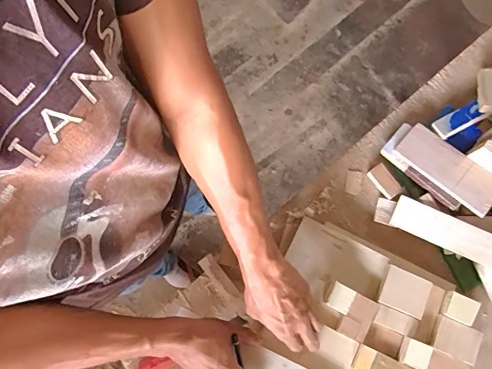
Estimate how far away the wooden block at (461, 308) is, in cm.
58.3
